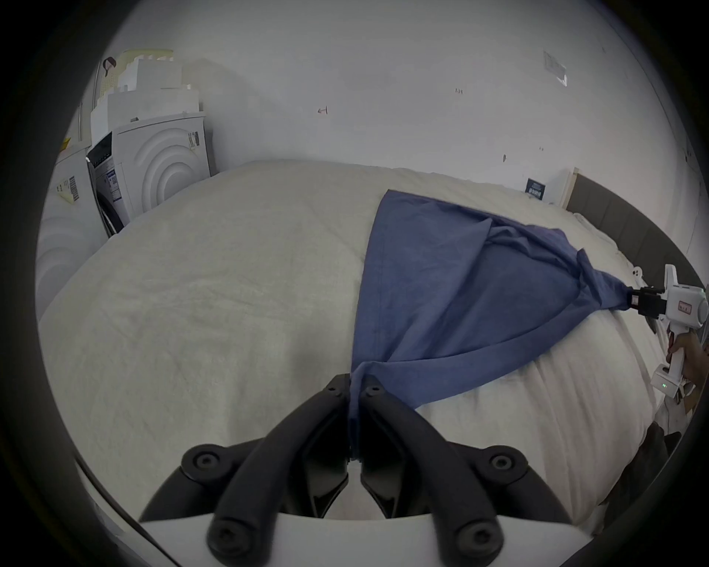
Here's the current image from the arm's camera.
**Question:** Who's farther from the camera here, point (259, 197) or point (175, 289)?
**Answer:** point (259, 197)

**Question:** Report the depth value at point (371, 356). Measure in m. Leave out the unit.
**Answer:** 0.151

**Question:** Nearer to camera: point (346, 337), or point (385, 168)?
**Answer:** point (346, 337)

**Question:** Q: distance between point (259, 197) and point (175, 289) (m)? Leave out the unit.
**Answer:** 0.288

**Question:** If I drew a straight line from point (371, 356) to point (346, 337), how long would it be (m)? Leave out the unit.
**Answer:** 0.027

